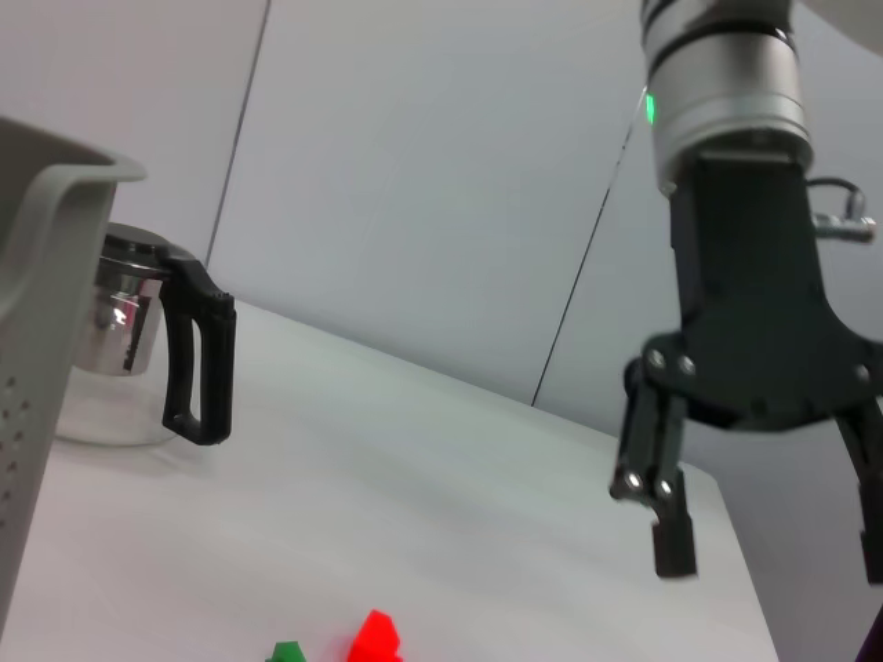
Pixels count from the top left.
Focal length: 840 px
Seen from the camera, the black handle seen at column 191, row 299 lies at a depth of 47.8 centimeters.
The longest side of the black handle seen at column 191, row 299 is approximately 10.7 centimeters.
